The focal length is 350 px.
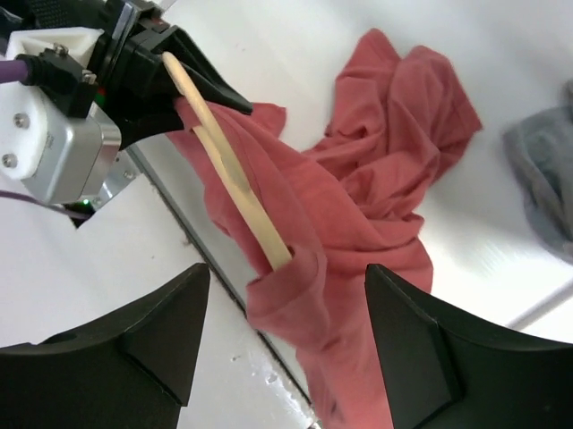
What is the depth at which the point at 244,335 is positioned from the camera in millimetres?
459

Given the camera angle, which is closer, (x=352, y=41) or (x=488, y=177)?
(x=488, y=177)

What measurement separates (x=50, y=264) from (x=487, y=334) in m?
0.60

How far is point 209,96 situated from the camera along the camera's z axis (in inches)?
9.40

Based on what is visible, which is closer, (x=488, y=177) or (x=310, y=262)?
(x=310, y=262)

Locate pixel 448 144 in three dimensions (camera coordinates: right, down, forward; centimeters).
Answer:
(19.2, -9.2, 43.2)

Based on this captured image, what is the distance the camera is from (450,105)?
43.3 cm

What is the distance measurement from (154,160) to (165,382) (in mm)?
464

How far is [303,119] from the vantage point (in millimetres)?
481

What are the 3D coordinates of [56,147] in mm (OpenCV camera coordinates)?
(-92, -28, 135)

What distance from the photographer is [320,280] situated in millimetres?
188

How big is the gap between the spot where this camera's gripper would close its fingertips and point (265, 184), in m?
0.09

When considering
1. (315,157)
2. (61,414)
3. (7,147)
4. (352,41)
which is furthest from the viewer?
(352,41)

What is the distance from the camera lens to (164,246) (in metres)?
0.49

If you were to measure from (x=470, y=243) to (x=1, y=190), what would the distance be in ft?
2.23

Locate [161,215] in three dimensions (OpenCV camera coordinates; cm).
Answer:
(-18.5, -0.4, 49.4)

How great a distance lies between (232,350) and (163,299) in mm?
389

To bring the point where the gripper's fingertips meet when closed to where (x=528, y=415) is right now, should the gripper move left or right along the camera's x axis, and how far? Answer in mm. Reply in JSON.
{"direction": "right", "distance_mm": 39}

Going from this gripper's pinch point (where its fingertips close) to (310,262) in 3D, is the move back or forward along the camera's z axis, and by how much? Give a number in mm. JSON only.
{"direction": "forward", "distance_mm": 36}

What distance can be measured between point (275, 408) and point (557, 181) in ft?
1.43

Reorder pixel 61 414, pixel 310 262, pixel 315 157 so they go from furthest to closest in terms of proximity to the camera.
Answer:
pixel 315 157 → pixel 310 262 → pixel 61 414

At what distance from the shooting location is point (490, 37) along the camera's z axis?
1.488ft

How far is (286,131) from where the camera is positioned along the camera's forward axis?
483mm

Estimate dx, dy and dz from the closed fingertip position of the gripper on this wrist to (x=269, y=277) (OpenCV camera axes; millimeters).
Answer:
(-9, 8, 29)

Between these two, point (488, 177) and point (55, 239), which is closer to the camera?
point (488, 177)

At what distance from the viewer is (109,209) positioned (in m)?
0.51

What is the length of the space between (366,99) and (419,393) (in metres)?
0.39
